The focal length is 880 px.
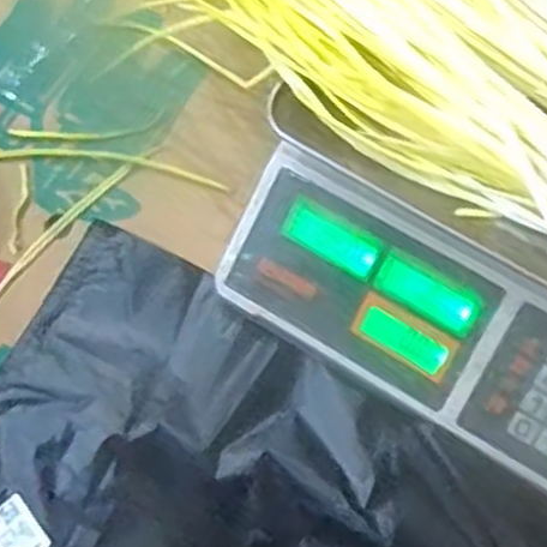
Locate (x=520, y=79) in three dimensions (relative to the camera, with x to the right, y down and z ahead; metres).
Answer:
(0.144, -0.114, 0.505)

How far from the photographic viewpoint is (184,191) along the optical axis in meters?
0.629

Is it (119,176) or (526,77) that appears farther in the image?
(119,176)

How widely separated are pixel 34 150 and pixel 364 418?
0.302 metres

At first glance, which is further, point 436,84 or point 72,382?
point 72,382

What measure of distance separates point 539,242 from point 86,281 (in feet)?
0.987

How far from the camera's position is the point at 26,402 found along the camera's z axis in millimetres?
580

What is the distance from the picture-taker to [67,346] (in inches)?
23.34

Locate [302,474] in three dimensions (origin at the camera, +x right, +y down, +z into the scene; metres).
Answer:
(0.019, 0.124, 0.555)

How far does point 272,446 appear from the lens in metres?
0.562

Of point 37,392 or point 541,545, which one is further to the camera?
point 37,392

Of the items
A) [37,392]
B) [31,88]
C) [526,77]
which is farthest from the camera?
[31,88]

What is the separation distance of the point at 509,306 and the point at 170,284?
0.747 feet

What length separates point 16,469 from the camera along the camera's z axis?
568 mm

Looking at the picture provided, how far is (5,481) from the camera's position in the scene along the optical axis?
22.34 inches

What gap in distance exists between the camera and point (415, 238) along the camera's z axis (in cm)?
53.0

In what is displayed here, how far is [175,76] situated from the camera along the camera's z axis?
65.0 cm

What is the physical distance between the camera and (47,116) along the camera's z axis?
650mm

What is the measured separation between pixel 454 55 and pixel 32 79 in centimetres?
32.5

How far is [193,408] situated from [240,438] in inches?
1.49

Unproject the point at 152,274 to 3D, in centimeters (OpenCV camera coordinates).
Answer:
(-8.2, 0.0, 60.9)

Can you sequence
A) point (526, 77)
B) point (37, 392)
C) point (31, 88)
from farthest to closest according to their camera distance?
1. point (31, 88)
2. point (37, 392)
3. point (526, 77)

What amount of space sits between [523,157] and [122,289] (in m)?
0.280
